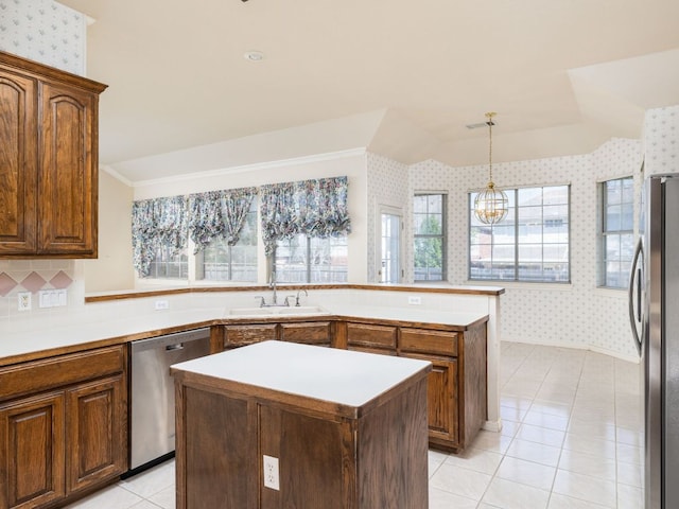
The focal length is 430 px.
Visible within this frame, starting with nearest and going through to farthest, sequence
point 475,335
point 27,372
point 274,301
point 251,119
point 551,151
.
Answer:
point 27,372 < point 475,335 < point 274,301 < point 251,119 < point 551,151

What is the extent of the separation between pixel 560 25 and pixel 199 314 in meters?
3.40

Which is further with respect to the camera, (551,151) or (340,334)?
(551,151)

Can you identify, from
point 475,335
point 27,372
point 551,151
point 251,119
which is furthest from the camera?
point 551,151

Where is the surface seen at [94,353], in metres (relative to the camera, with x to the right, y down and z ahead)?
(-1.39, 0.56, 2.45)

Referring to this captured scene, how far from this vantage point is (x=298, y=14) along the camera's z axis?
281 cm

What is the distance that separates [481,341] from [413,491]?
1845 mm

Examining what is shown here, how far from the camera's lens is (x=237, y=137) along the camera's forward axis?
5.75m

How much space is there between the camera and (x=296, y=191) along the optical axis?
5965mm

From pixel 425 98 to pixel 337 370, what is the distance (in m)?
3.46

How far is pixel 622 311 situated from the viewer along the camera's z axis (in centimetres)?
562

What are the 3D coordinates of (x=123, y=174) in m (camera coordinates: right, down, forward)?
(-3.83, -1.42, 7.67)

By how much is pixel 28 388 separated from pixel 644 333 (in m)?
3.16

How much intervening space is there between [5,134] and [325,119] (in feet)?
10.7

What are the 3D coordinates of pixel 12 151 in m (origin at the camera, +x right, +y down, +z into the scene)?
(-1.78, -0.56, 2.35)

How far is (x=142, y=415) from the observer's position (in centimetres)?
271

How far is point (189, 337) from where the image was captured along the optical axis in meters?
3.01

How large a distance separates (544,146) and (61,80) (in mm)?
5810

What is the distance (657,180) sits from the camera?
2.12 meters

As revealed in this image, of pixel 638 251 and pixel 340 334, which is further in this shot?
pixel 340 334

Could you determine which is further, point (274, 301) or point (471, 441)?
point (274, 301)

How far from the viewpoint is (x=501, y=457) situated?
300 cm

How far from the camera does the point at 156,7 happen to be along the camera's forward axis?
8.91 ft
